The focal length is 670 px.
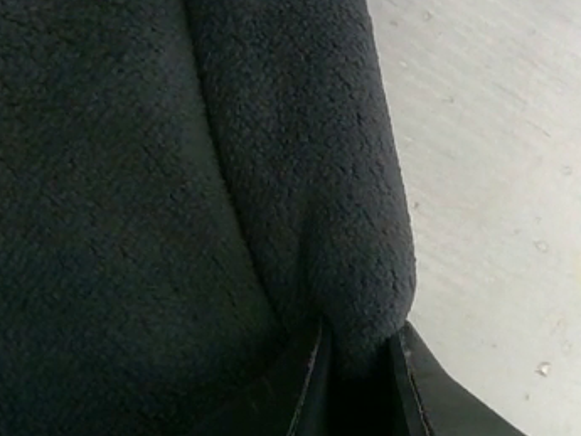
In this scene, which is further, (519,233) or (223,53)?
(519,233)

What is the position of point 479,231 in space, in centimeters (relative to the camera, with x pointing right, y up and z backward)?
(5.3, -0.4, -18.2)

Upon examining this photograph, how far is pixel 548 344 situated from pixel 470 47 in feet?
0.29

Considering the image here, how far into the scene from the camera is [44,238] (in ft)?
0.45

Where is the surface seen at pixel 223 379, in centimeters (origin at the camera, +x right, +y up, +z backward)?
(-1.5, -3.5, -14.6)

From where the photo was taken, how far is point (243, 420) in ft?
0.29

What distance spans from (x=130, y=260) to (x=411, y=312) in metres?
0.07

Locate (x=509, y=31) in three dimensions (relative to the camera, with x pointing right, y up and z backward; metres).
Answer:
(0.064, 0.055, -0.191)

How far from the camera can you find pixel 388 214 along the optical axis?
0.14 metres

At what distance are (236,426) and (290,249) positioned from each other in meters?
0.06

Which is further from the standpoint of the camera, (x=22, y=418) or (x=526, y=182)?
(x=526, y=182)

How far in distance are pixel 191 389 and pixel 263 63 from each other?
7.2cm

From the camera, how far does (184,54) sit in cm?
15.0

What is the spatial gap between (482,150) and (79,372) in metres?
0.12

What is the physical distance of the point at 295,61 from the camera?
0.15 metres

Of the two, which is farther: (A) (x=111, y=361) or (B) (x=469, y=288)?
(B) (x=469, y=288)

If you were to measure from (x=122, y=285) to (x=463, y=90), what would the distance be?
10.7cm

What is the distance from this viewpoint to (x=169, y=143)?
0.15 meters

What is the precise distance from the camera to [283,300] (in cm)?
14.8

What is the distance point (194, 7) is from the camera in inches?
5.93

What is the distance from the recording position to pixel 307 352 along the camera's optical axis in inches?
4.71
